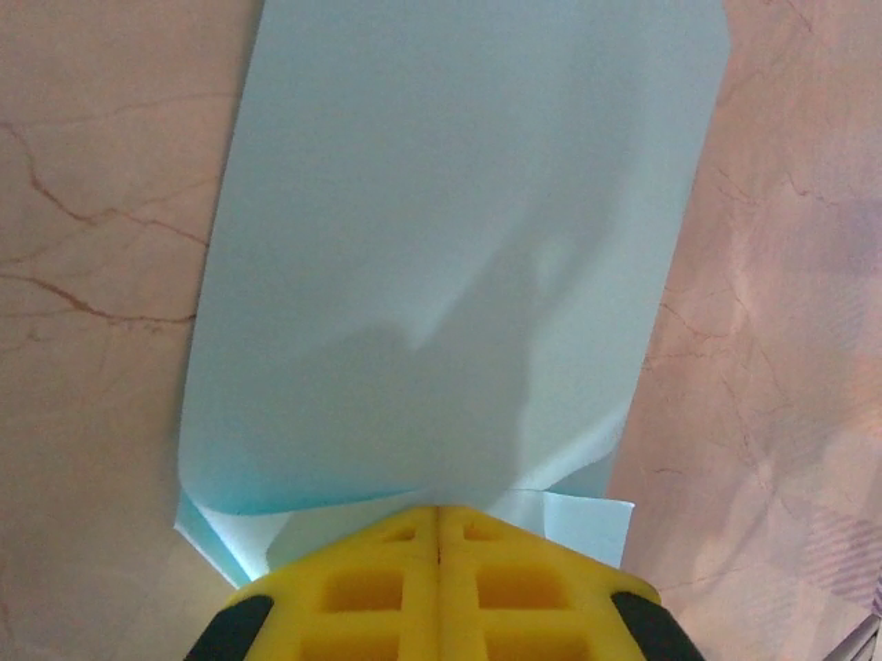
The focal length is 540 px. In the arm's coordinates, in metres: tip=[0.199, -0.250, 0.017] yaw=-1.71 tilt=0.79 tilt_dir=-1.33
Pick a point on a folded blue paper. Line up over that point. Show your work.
Folded blue paper: at (441, 248)
Spot straight below the gripper: (427, 530)
Error right in the image ~ 0.001 m
Error up in the image ~ 0.049 m
Image right, in the arm's axes = (cos(yaw), sin(yaw)) = (cos(-1.71), sin(-1.71)) = (-0.139, -0.990)
Image up, in the arm's axes = (-sin(yaw), cos(yaw)) = (0.990, -0.139)
Move = error right * image right + error up * image up = 0.001 * (-0.139, -0.990) + 0.049 * (0.990, -0.139) = (0.048, -0.008) m
Target = tip + move = (0.199, -0.250) + (0.048, -0.008) = (0.247, -0.258) m
Length of the move = sqrt(0.048**2 + (-0.008)**2) = 0.049 m
Lined up before moving (within 0.02 m)? 0.049 >= 0.02, so no
